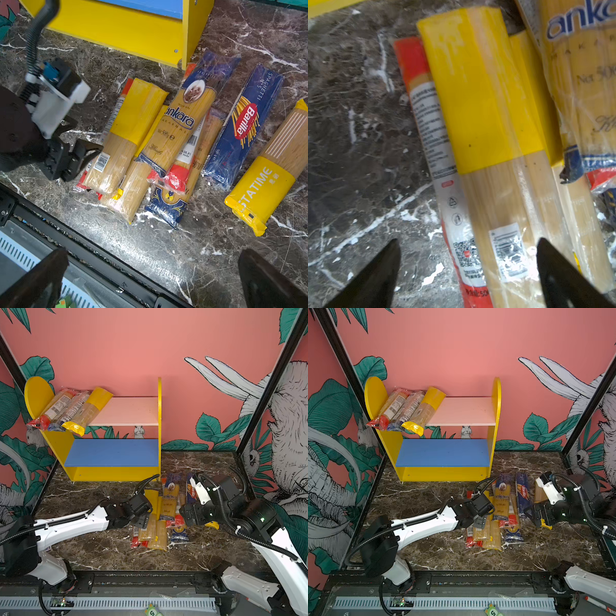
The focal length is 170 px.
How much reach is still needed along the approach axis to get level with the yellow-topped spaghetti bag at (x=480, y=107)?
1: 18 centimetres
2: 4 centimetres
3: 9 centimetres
3
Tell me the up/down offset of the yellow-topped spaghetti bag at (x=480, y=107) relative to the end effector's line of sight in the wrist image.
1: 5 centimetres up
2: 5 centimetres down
1
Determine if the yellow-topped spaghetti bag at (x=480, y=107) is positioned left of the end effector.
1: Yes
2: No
2
